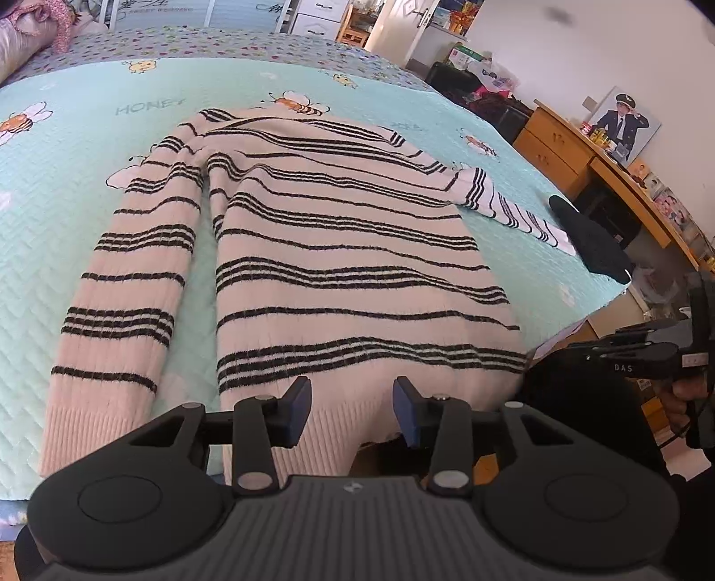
> What depth does the camera see point [318, 268] at (cm)? Just the number.
29.3
> what is distance of point [491, 234] to the camera
I need it in cm. Just the number.
49.6
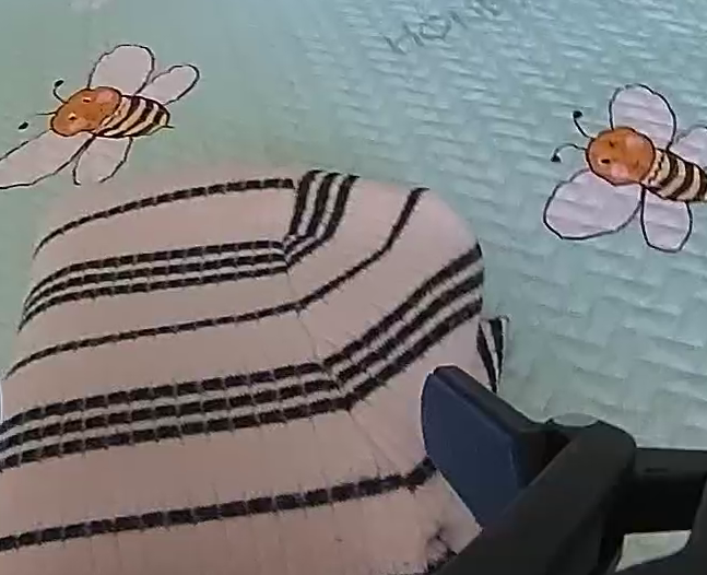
> What depth does the camera see point [82, 51] at (cm)? Just the number.
66.9
> what is distance of point [301, 329] to the camera
I need it in cm. Just the number.
32.6
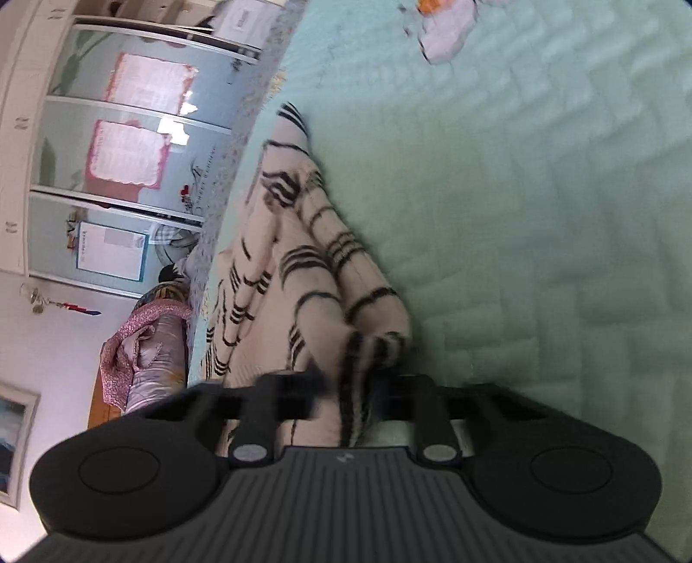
> What depth does the camera see point [110, 234] at (cm)? Just the number.
197.2
> what is distance of point [177, 344] to the camera
I need it in cm. Just the number.
121.1
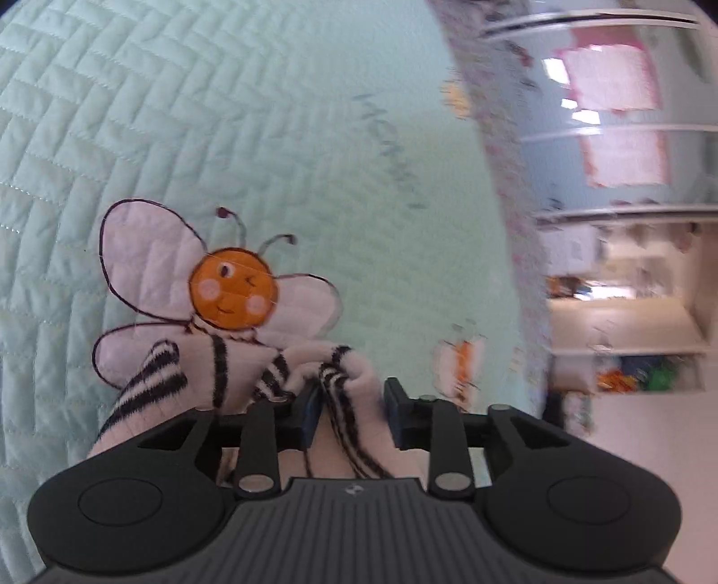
> What depth does the camera see point [470, 399] at (cm)? Just the number.
46.5
> what is distance of point [448, 200] to the camera
I need it in cm. Just the number.
41.4
